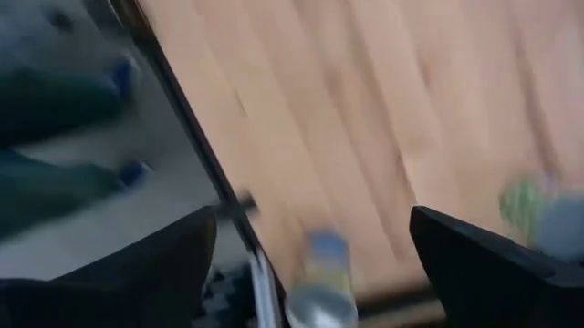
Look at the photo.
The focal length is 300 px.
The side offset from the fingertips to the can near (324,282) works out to 2cm to the right.
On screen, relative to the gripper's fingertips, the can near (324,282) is lower.
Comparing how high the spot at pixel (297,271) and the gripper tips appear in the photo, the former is lower.
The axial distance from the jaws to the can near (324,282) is 12cm.
